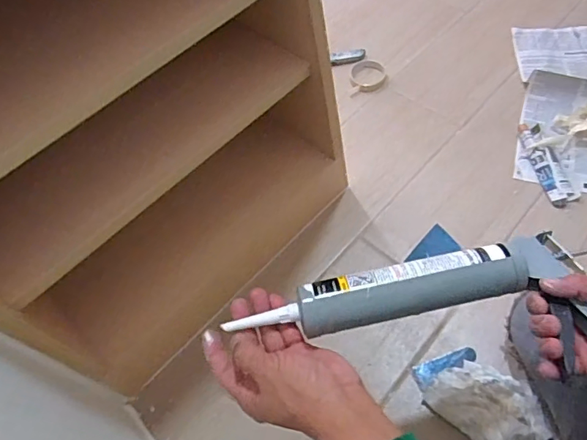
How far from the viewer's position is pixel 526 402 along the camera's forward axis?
0.671 m

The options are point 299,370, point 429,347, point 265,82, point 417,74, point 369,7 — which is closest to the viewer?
point 299,370

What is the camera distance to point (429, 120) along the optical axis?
3.148 feet

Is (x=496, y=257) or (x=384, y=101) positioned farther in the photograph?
(x=384, y=101)

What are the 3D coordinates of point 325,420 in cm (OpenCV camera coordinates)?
(2.9, 15.8, 41.2)

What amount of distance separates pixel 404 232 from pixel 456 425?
31.1cm

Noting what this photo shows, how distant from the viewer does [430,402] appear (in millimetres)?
687

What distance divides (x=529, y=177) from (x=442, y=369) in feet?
1.281

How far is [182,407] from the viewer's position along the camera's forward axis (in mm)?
774

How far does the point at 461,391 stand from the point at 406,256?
0.237 m

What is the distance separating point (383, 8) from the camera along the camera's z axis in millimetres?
1168

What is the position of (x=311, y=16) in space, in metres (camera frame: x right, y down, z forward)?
(0.025, -0.266, 0.604)

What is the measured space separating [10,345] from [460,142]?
778 mm

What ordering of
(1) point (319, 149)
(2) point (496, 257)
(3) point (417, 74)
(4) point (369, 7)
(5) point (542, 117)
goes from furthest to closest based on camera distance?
1. (4) point (369, 7)
2. (3) point (417, 74)
3. (5) point (542, 117)
4. (1) point (319, 149)
5. (2) point (496, 257)

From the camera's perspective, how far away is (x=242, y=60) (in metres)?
0.633

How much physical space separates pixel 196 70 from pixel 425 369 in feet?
1.728

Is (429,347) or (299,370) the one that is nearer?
(299,370)

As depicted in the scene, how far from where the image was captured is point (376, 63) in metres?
1.068

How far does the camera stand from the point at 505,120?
0.930 meters

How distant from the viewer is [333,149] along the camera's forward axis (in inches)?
32.50

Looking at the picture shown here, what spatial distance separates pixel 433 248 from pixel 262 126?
1.169 ft

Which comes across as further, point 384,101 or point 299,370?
point 384,101

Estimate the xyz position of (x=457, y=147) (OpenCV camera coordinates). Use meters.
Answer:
(0.328, -0.146, 0.920)
